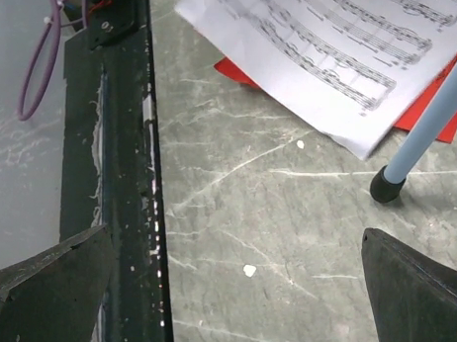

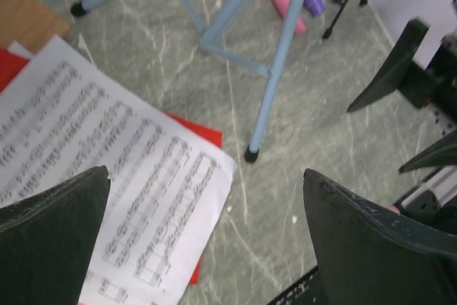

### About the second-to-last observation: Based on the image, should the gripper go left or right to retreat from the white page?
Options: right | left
left

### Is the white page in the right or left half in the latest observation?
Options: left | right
left

